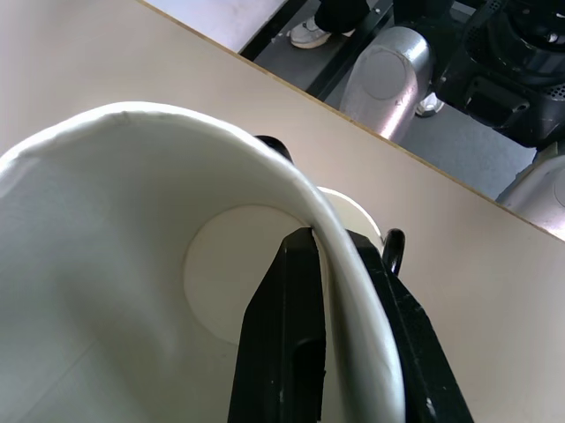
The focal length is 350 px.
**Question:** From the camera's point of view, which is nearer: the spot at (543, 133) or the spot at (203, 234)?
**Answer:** The spot at (203, 234)

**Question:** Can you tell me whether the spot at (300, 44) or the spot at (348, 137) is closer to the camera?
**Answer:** The spot at (348, 137)

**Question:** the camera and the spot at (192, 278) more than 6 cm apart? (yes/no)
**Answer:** Yes

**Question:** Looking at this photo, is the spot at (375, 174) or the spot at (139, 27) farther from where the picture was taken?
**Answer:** The spot at (139, 27)

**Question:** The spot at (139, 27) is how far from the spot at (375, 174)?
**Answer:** 25.1 cm

